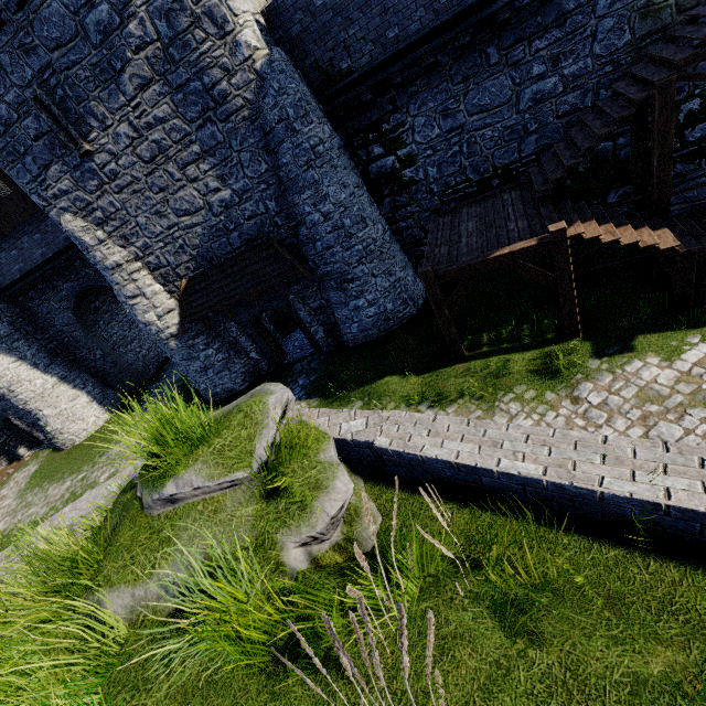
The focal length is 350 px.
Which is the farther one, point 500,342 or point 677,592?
point 500,342

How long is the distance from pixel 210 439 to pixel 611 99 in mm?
11429

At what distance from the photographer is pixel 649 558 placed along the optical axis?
102 inches

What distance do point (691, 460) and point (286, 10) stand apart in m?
13.4

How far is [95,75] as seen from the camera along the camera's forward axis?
32.7 feet

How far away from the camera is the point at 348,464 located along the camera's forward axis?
4.48 meters

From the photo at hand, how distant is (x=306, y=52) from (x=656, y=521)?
13.3 m

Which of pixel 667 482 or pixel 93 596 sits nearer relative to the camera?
pixel 667 482

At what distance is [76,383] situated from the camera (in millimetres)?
20750

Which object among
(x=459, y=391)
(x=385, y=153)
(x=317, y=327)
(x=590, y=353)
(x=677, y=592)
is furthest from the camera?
(x=317, y=327)

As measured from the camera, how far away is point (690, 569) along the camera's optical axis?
244 cm

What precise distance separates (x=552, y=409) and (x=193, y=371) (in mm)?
14192

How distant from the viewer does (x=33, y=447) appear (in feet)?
78.0

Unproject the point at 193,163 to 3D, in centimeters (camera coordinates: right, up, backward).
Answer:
(-508, 603, -1124)

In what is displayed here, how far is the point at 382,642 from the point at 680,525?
2271 mm

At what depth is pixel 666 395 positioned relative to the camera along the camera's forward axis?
283 inches

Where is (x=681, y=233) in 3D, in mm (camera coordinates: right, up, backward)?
(7358, 2683, -7914)

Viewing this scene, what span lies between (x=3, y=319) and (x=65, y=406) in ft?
18.3

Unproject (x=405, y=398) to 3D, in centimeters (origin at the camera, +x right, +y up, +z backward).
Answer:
(161, -141, -1084)

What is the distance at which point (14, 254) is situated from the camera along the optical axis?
17031 mm

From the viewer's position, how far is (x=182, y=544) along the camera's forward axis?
3518mm

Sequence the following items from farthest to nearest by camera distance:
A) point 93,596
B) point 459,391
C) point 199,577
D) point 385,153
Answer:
point 385,153 → point 459,391 → point 93,596 → point 199,577

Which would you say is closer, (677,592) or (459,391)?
(677,592)
